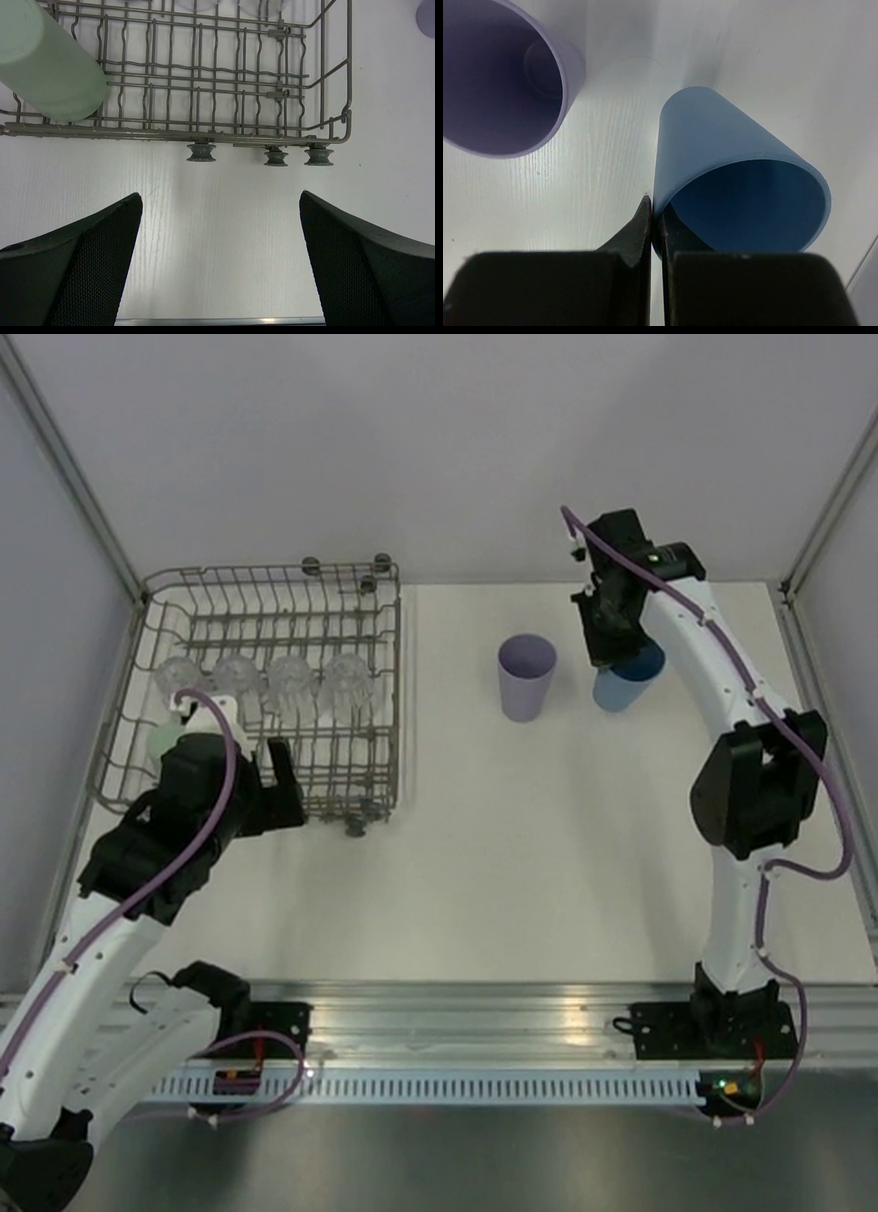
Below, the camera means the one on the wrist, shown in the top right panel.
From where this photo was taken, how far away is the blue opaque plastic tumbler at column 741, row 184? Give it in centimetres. It's about 19.1 cm away.
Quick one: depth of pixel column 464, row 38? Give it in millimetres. 162 mm from the camera.
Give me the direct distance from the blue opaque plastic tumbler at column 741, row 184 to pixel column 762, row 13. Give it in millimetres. It's about 174 mm.
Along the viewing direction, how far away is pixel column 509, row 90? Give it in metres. The depth is 0.223 m.
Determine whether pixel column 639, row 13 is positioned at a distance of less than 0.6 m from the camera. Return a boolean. true
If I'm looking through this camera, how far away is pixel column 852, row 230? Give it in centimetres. Maybe 36.9 cm.
